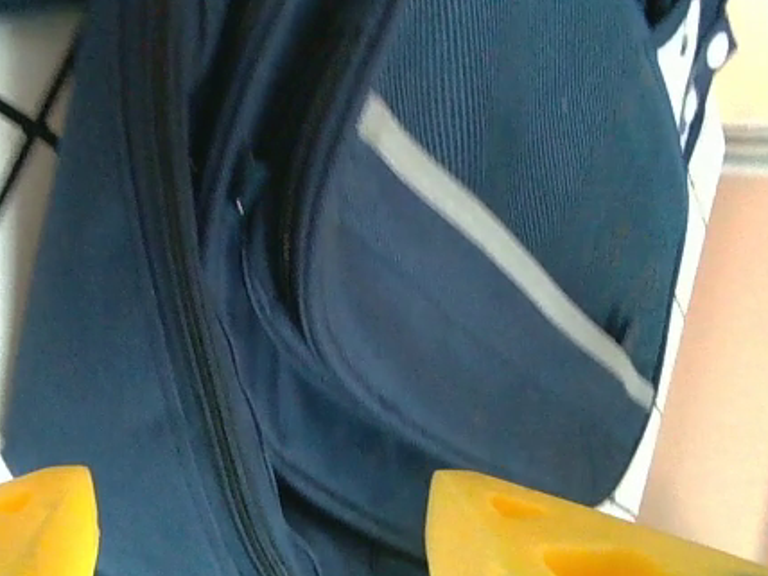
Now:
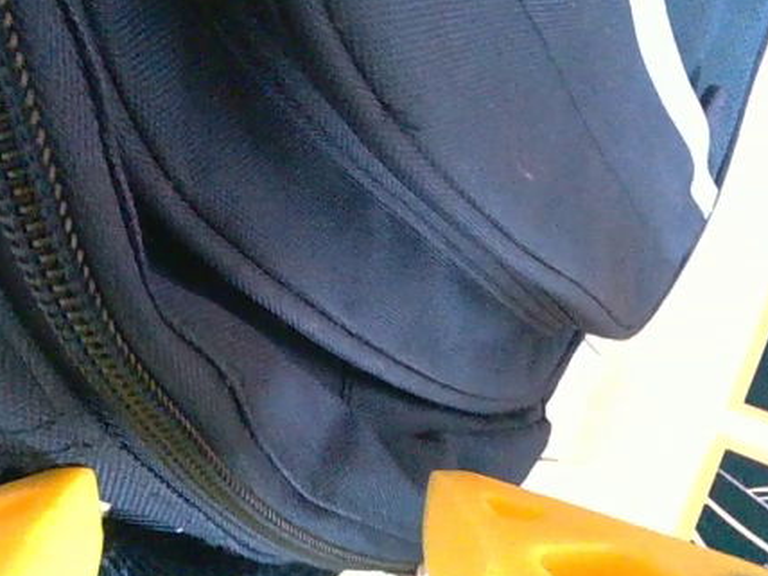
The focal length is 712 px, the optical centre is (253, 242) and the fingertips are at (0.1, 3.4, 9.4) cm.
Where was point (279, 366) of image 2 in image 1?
[331, 555]
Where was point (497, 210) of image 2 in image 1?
[460, 443]
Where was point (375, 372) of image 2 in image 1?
[395, 545]
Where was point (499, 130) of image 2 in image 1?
[454, 398]
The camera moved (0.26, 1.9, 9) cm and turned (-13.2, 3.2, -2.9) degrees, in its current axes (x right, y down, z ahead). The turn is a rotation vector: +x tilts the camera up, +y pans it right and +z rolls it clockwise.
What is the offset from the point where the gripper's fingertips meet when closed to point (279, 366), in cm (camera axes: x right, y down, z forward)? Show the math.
Same point in image 1: (331, 555)
Lens distortion: small, but the parallax is too slight for a reliable depth
Estimated depth ~ 11.9 cm
Right of the camera = (x - centre x) * depth / focal length = (279 - 253) * 11.9 / 712 = 0.4 cm
Down from the camera = (y - centre y) * depth / focal length = (366 - 242) * 11.9 / 712 = 2.1 cm
From the fingertips = (right, down, depth) - fingertips = (0.4, 2.1, 11.9) - (0.1, 3.4, 9.4) = (0.3, -1.3, 2.5) cm
Between the fingers? no
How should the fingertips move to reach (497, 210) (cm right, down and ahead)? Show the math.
Same point in image 1: (460, 443)
Lens distortion: small
With the camera's turn undone = (460, 443) rotated by (13.2, -3.2, 2.9) degrees = (405, 281)
Disparity in x = 405 - 497 = -92 px
Pixels from centre = 405 - 253 = 152 px
Depth = (focal length * move right - pixels from centre * move ahead) / disparity = (712 * 0.26 - 152 * 9) / (-92) = (185.12 - 1368) / (-92) = -1182.88 / (-92) = 12.9 cm
Right of the camera = (x - centre x) * depth / focal length = (497 - 253) * 12.9 / 712 = 4.4 cm
Down from the camera = (y - centre y) * depth / focal length = (210 - 242) * 12.9 / 712 = -0.6 cm
From the fingertips = (right, down, depth) - fingertips = (4.4, -0.6, 12.9) - (0.1, 3.4, 9.4) = (4.3, -4.0, 3.5) cm
Between the fingers? no
